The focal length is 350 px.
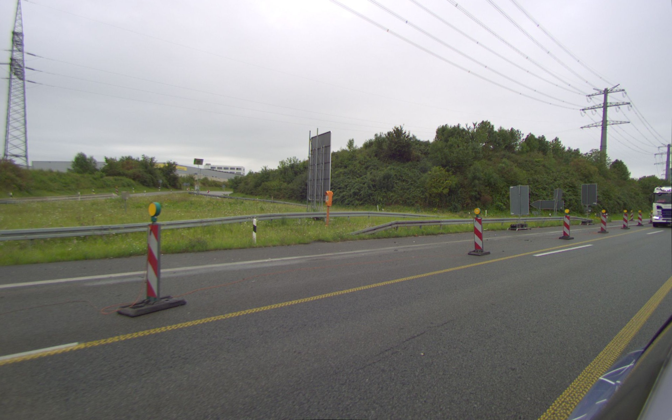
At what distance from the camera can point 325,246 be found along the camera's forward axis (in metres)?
12.6

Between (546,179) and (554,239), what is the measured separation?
2058 inches

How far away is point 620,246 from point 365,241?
9.96 meters

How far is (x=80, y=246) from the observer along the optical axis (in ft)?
33.1

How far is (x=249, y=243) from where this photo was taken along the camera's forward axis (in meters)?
12.5

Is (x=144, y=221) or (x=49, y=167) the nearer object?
(x=144, y=221)

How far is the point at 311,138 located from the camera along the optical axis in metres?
23.8

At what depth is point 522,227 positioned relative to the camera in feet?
78.8

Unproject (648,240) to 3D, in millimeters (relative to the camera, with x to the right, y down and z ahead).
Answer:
(14508, 1544, 15914)

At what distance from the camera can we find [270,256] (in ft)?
32.2

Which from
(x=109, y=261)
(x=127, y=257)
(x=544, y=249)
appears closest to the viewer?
(x=109, y=261)

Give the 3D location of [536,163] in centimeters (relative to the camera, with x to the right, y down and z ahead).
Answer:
(3979, -799, 6745)

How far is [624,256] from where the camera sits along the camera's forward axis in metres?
10.9

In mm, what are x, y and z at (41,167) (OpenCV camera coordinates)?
(-44711, -5777, 53645)

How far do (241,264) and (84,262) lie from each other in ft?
13.1

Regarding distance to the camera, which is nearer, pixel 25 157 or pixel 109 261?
pixel 109 261

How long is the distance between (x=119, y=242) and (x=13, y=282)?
487cm

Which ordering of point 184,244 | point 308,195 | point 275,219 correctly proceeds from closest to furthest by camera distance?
1. point 184,244
2. point 275,219
3. point 308,195

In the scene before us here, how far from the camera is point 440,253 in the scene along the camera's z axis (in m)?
10.9

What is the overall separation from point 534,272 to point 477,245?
3.47 metres

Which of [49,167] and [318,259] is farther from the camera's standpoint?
[49,167]

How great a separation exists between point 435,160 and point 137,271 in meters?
56.9

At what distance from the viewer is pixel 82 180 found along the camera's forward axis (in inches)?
2348
